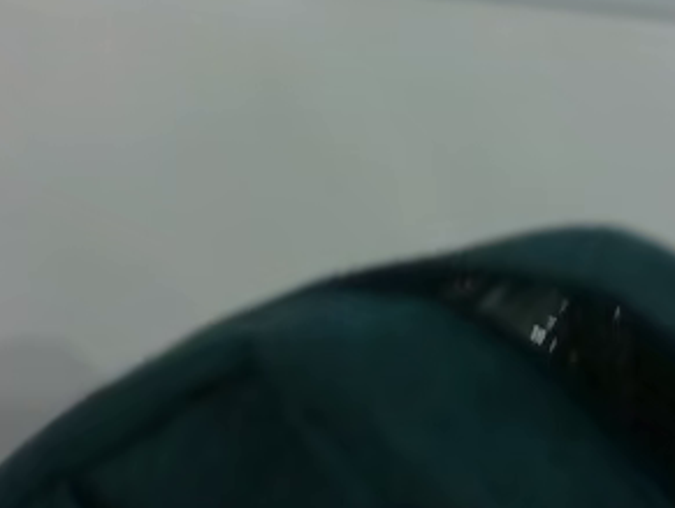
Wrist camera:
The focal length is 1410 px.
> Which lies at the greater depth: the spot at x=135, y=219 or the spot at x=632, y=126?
The spot at x=632, y=126
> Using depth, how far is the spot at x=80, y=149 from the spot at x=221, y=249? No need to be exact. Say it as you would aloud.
Fifty-three millimetres
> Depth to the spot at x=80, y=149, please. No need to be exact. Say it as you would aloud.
Four hundred twenty-eight millimetres
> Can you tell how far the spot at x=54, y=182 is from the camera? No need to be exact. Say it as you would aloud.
Four hundred fifteen millimetres
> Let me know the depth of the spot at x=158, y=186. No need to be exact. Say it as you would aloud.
Four hundred thirty-eight millimetres
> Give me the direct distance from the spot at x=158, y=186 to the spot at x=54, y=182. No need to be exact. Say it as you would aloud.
Thirty-six millimetres
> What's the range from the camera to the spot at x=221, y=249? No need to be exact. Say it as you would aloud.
Four hundred thirty-nine millimetres
